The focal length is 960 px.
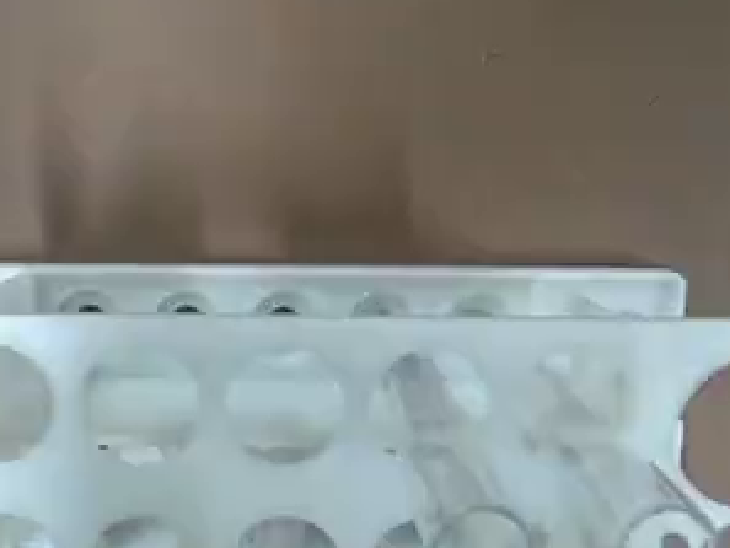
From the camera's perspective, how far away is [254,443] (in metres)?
0.18

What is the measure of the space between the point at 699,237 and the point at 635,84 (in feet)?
0.16

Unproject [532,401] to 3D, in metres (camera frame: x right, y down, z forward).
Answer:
(0.032, 0.025, 0.187)

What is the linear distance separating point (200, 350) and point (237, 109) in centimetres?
10.8

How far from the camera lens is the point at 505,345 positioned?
0.19 m

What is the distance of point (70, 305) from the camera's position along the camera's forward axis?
0.27 m

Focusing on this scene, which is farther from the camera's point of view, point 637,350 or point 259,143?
point 259,143

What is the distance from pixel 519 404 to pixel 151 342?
0.07 meters

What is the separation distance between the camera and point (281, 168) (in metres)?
0.27

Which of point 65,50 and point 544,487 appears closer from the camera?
point 544,487

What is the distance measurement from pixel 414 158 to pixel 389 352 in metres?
0.10

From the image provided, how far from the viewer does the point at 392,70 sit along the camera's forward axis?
0.889ft

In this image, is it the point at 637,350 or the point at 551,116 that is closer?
the point at 637,350

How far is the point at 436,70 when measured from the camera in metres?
0.27

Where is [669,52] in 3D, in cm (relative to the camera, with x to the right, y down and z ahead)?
(8.4, -6.1, 27.7)

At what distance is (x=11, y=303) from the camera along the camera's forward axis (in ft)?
0.83

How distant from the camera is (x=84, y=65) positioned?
264 millimetres

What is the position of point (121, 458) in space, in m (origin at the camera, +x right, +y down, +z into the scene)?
(-0.047, 0.036, 0.180)

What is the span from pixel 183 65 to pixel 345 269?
0.07 m

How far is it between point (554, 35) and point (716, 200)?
0.07 meters

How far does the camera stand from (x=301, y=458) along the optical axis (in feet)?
0.60
